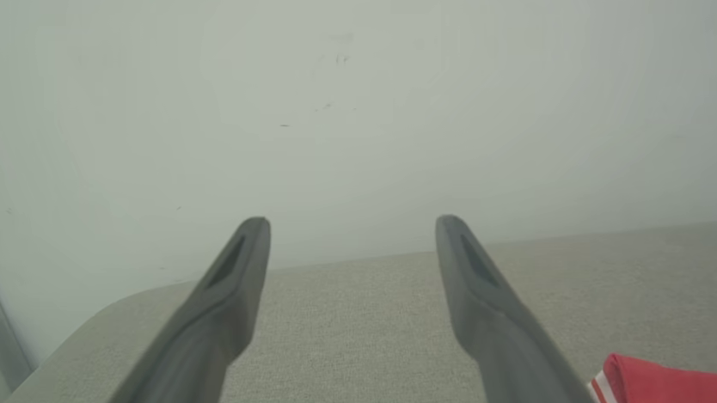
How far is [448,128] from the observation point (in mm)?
685

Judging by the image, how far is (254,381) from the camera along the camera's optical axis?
356mm

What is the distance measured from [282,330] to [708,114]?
758mm

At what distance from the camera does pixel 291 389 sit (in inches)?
13.44

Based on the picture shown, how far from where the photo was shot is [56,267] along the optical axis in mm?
786

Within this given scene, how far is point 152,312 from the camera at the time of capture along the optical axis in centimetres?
51.3

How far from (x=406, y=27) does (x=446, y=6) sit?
66 mm

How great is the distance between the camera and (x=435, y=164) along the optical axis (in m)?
0.704

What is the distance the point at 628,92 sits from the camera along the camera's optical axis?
0.665 meters

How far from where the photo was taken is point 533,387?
0.207 feet

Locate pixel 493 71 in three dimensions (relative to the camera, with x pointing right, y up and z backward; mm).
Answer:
(212, 204, -655)

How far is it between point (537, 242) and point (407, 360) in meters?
0.275

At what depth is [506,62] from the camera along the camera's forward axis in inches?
25.62

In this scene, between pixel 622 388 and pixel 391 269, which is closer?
pixel 622 388

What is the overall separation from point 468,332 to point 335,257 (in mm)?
685

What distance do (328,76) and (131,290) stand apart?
542 millimetres

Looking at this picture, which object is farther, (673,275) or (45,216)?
(45,216)

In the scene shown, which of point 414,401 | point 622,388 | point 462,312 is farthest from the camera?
point 414,401

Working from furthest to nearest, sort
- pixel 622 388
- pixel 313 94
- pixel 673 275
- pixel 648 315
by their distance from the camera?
pixel 313 94 → pixel 673 275 → pixel 648 315 → pixel 622 388

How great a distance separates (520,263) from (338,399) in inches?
10.60

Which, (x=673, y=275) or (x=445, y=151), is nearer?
(x=673, y=275)

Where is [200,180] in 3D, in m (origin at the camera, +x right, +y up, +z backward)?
(-0.265, 0.036, -0.721)

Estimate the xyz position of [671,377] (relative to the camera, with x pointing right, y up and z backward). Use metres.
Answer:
(0.202, -0.114, -0.262)
